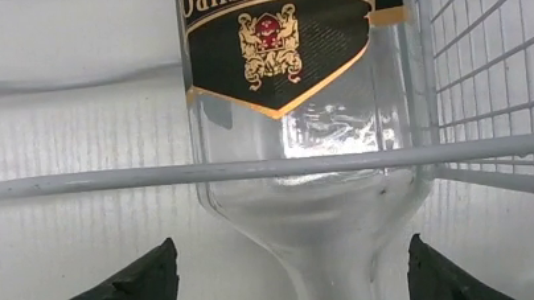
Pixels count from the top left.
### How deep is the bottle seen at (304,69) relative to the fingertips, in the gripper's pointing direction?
26 mm from the fingertips.

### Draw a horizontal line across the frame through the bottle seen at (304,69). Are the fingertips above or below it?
In the frame, the fingertips are below the bottle seen at (304,69).

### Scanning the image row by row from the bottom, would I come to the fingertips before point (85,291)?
No.

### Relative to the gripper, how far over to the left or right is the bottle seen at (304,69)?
I'd say 4 mm right.

